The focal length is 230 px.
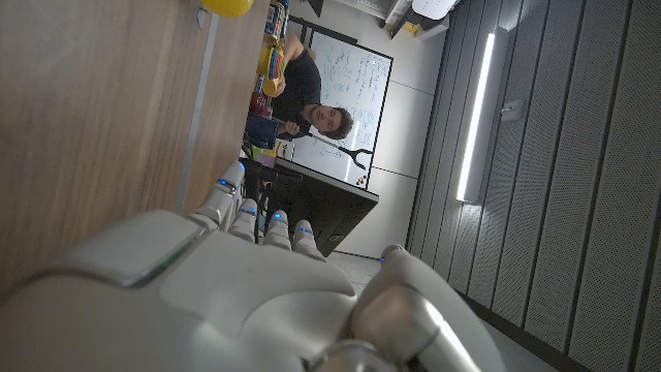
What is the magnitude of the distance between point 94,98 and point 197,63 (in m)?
0.134

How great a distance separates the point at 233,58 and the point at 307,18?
236.5cm

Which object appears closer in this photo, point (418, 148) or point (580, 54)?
point (580, 54)

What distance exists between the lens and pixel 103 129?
0.452 ft

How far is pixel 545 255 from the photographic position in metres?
1.251

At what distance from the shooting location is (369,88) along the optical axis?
210.1cm

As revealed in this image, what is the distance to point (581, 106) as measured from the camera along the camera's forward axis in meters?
1.214

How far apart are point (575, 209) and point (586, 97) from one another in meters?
0.550

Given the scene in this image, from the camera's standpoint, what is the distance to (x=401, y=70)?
95.71 inches

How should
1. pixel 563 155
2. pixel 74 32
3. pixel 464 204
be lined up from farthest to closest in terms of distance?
pixel 464 204 > pixel 563 155 > pixel 74 32

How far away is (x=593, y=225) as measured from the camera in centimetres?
108.6

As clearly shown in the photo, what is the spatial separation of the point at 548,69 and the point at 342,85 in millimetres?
1403

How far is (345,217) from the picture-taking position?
34.10 inches

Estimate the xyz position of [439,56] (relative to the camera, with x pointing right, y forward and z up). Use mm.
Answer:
(1228, 2479, 1354)

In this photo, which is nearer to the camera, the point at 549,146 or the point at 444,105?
the point at 549,146

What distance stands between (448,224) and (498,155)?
2.063 ft

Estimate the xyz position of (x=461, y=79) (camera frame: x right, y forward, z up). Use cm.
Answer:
(126.8, 214.8, 97.6)

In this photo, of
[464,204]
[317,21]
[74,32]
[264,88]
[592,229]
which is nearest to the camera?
[74,32]

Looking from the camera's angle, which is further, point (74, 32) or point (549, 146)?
point (549, 146)

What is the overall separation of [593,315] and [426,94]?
6.812ft

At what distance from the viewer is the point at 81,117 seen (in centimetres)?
12.2

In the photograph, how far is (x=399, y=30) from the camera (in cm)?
240.6

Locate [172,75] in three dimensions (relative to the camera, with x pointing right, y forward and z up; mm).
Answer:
(-132, 197, 92)
